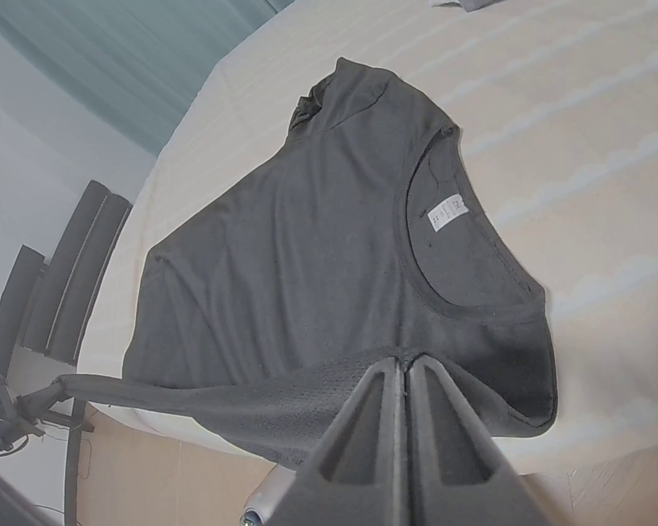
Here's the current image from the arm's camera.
- Is the spot at (329, 283) at less than 230 mm from the camera? Yes or no?
- No
- How far away does the spot at (581, 379) sit from the point where this was shot? I need it in millimeters. A rough figure will do.
- 143 mm
- The spot at (311, 213) is how far from the camera? I need it in millimeters. A rough figure will do.
- 346 mm
- Estimate how far from the lens the spot at (640, 135) is. I need it in millimeters. A rough figure will do.
- 143 mm
